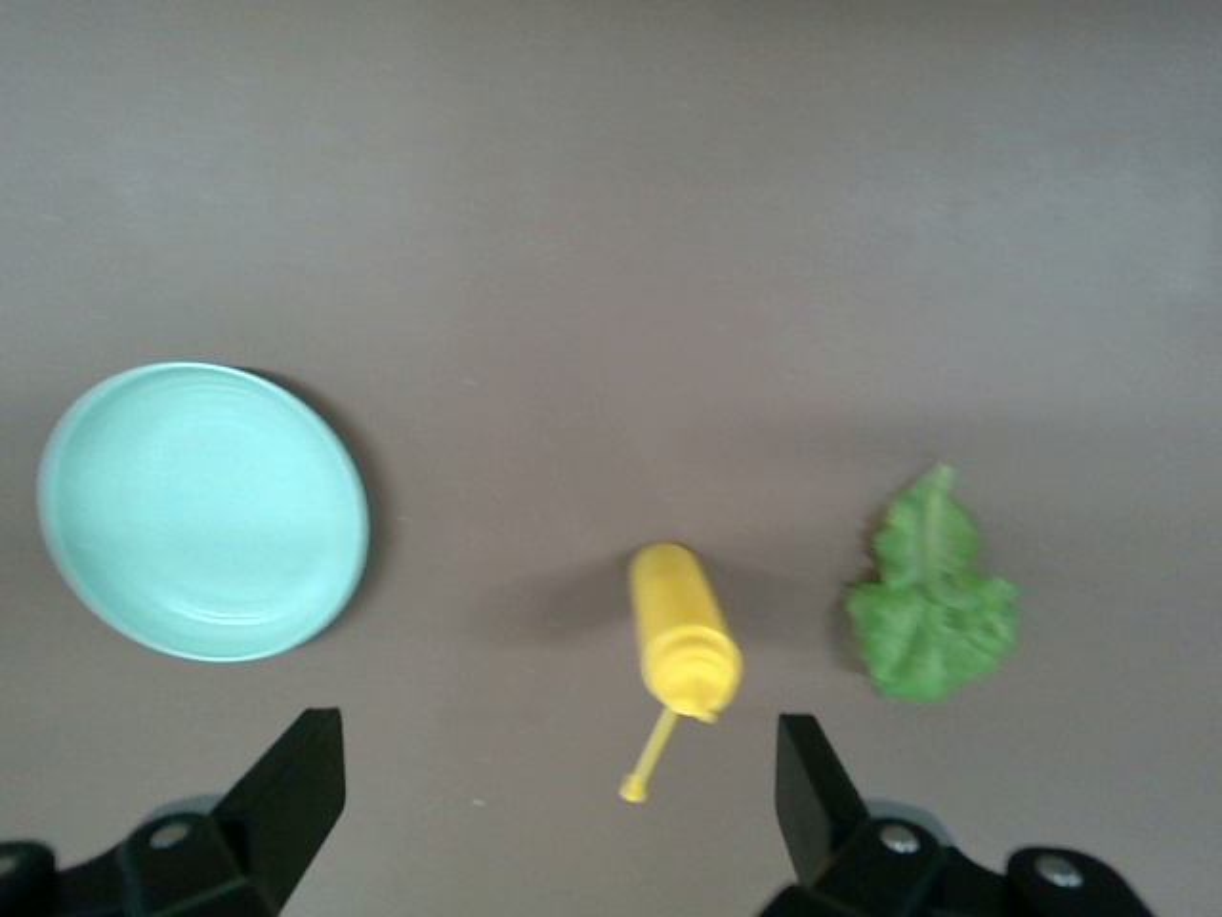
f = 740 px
Wider than 41 centimeters? I mean the mint-green plate. True or false? Answer: False
distance the mint-green plate at [205, 514] and the leaf at [936, 625]
A rough figure will do. Answer: ~50 centimeters
